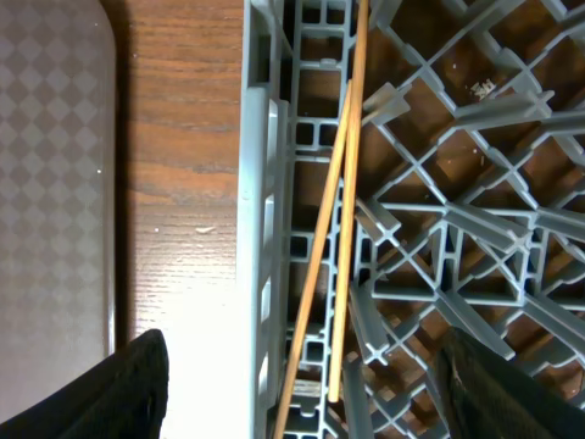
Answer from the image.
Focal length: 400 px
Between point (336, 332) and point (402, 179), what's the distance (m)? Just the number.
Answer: 0.101
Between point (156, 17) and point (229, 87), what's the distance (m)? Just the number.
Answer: 0.060
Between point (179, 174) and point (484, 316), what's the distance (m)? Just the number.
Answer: 0.215
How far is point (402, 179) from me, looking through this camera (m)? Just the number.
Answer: 0.238
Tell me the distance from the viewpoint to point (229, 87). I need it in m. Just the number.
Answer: 0.245
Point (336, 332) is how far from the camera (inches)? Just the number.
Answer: 9.5
